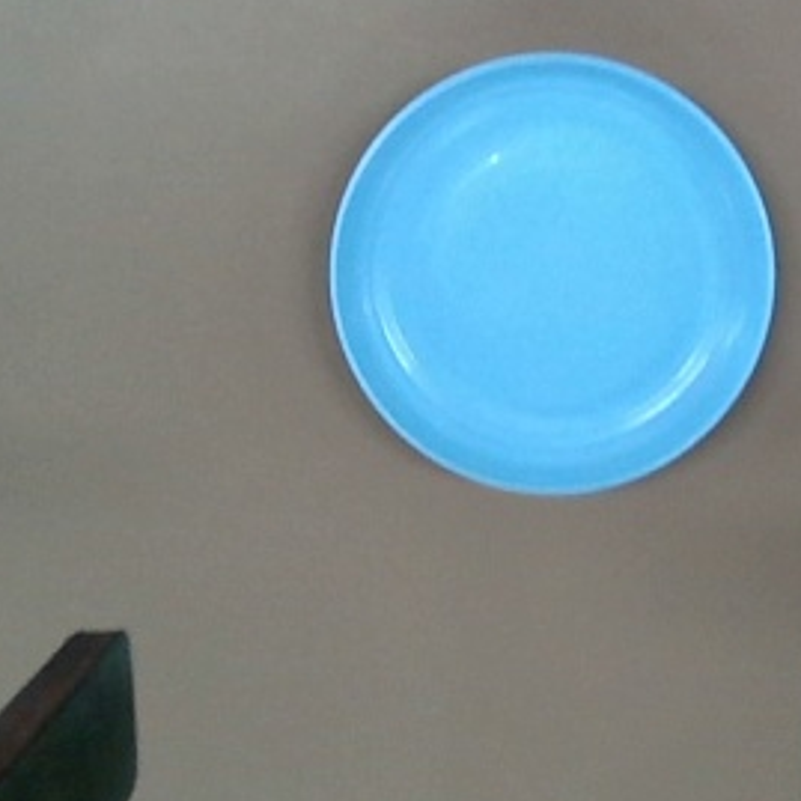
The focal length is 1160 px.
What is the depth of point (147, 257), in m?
0.54
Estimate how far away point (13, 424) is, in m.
0.55
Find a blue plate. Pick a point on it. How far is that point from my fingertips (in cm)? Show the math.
Where the fingertips would meet: pixel (482, 668), depth: about 16.4 cm
Blue plate: pixel (555, 257), depth: about 53.1 cm
Forward = object depth - fingertip depth = 53.1 - 16.4 = 36.7 cm
Right of the fingertips: about 0.9 cm
Down from the fingertips: about -5.6 cm
Distance = sqrt(forward^2 + right^2 + down^2) = sqrt(36.7^2 + 0.9^2 + (-5.6)^2) = 37.1 cm
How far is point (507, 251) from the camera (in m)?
0.53
